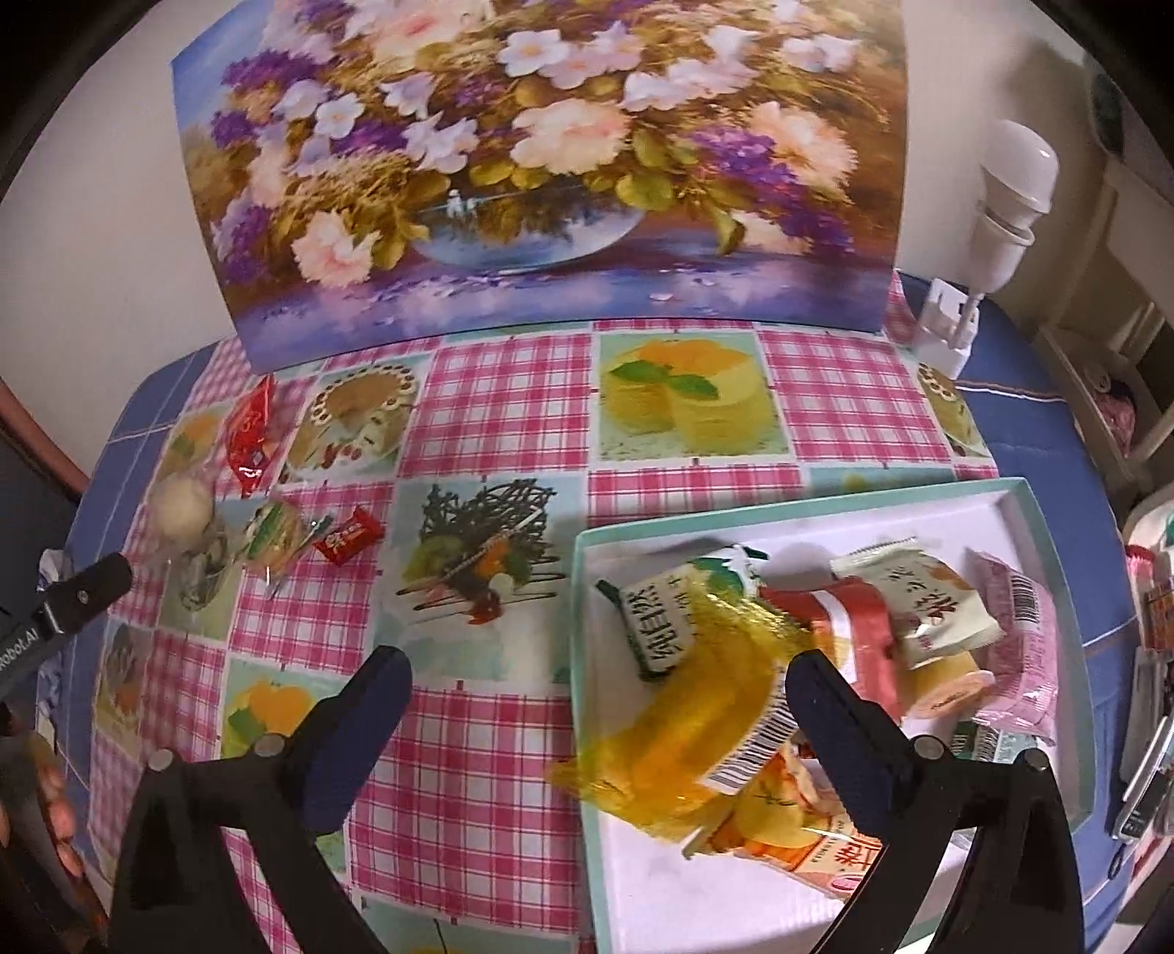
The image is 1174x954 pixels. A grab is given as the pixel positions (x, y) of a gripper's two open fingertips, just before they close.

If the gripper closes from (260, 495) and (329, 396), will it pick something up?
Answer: No

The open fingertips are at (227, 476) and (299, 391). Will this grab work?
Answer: Yes

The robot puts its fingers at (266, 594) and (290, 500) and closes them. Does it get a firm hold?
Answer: Yes

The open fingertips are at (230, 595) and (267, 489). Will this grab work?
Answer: No

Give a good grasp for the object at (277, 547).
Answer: [[275, 605], [301, 491]]

